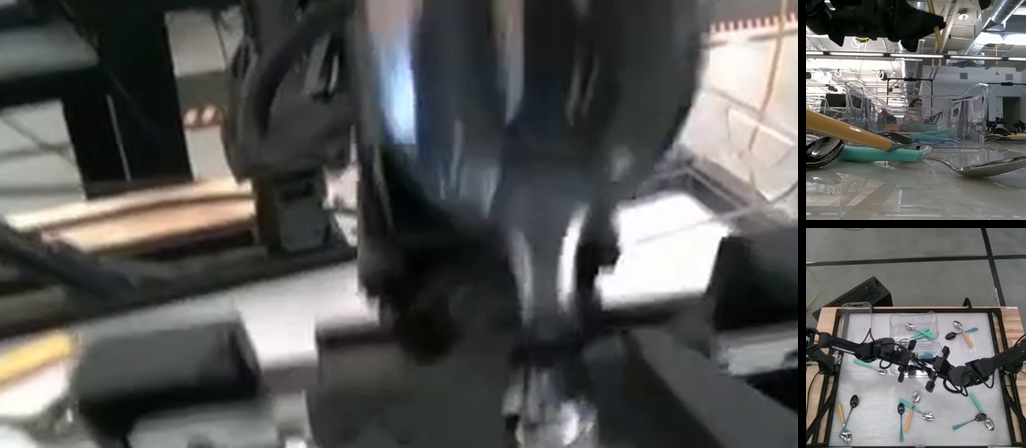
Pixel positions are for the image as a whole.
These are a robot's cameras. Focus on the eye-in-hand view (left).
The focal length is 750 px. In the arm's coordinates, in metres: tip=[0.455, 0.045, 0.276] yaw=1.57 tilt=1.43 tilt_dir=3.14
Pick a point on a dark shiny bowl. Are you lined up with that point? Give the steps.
Dark shiny bowl: at (523, 42)
Going straight down, the gripper lands at: (564, 415)
Error right in the image: about -0.007 m
Error up in the image: about 0.016 m
Image right, in the arm's axes = (cos(yaw), sin(yaw)) = (cos(1.57), sin(1.57)) = (0.001, 1.000)
Image up, in the arm's axes = (-sin(yaw), cos(yaw)) = (-1.000, 0.001)
Move = error right * image right + error up * image up = -0.007 * (0.001, 1.000) + 0.016 * (-1.000, 0.001) = (-0.016, -0.007) m
Goal = tip + move = (0.455, 0.045) + (-0.016, -0.007) = (0.439, 0.038) m
Length of the move = sqrt((-0.016)^2 + (-0.007)^2) = 0.017 m
Lined up (within 0.02 m)? 0.017 < 0.02, so yes
